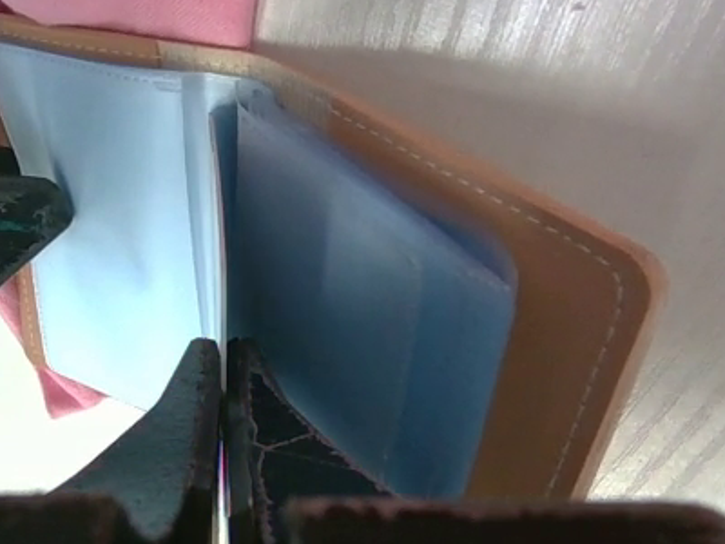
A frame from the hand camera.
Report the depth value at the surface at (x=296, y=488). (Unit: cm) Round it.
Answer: 8 centimeters.
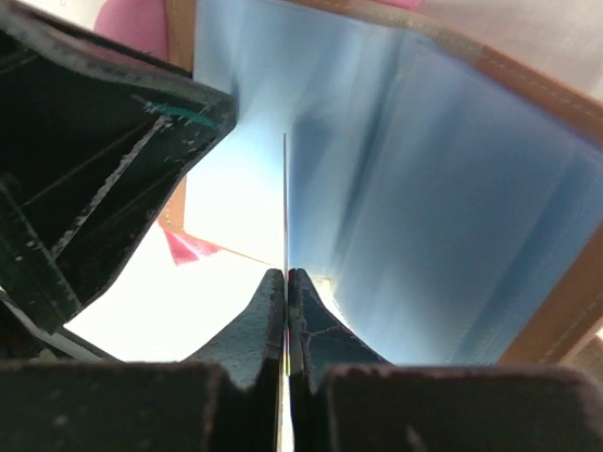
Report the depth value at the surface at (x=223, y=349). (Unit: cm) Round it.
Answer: 8 centimeters.
